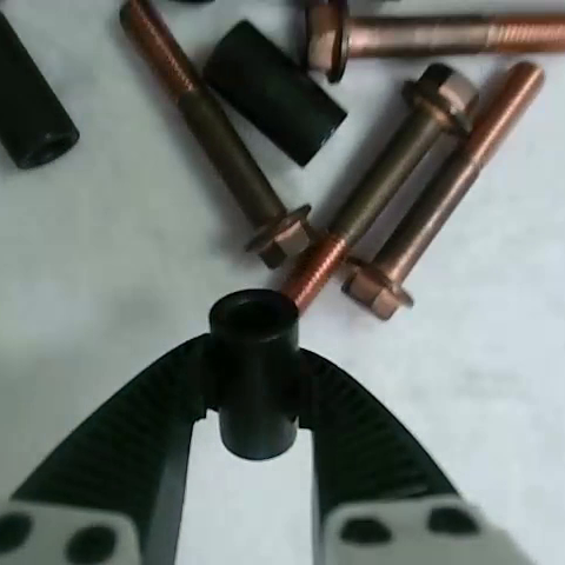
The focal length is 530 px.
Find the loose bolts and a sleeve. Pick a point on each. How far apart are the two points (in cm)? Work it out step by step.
Loose bolts: at (223, 134), depth ≈ 13.6 cm
Sleeve: at (256, 405), depth ≈ 11.9 cm
Offset across the image ≈ 6.6 cm
Depth offset = 13.6 - 11.9 = 1.7 cm
Total distance = sqrt(offset across the image^2 + depth offset^2) = sqrt(6.6^2 + 1.7^2) = 6.8 cm
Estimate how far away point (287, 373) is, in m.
0.118
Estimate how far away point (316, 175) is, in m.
0.144
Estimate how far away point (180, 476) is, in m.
0.101
